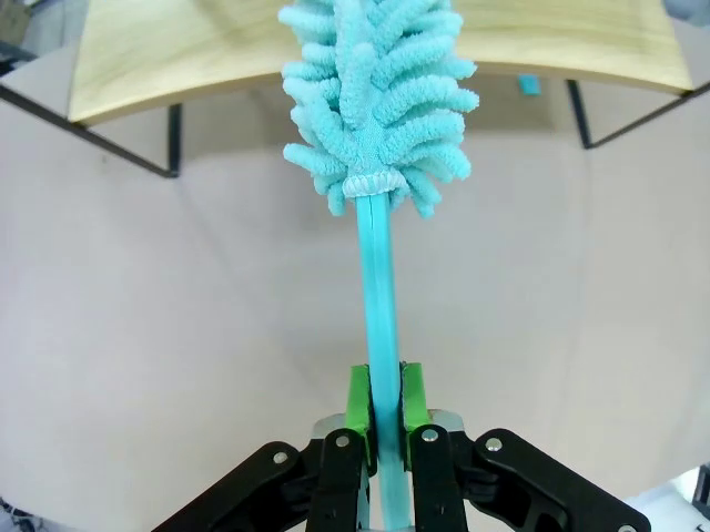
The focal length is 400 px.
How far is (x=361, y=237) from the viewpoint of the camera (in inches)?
5.19

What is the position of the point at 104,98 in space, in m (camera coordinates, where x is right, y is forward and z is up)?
(-0.144, 0.180, 0.099)

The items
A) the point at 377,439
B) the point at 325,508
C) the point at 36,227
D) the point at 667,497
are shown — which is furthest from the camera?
the point at 667,497

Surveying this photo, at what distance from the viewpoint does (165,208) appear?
342mm

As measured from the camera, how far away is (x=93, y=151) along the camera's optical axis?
34.0 cm

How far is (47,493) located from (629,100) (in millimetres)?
845

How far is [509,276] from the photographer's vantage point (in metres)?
0.344

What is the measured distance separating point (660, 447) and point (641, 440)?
0.133 feet

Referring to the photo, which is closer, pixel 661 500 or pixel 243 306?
pixel 243 306

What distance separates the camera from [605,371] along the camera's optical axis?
0.346 m

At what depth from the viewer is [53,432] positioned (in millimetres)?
344

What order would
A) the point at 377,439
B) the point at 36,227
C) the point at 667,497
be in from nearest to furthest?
the point at 377,439 < the point at 36,227 < the point at 667,497

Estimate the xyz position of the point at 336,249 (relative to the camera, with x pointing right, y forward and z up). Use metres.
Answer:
(-0.020, 0.343, 0.020)

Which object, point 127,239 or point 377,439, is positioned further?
point 127,239

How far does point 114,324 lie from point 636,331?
20.70 inches

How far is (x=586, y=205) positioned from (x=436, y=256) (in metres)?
0.161

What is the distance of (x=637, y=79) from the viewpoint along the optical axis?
0.183 metres

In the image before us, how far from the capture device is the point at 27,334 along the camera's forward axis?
0.342m

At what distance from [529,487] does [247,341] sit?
296 mm

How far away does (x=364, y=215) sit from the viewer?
0.426ft

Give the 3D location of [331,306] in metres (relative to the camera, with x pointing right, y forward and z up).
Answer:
(-0.024, 0.344, -0.029)

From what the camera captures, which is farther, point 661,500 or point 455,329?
point 661,500

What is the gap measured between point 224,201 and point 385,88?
0.836ft
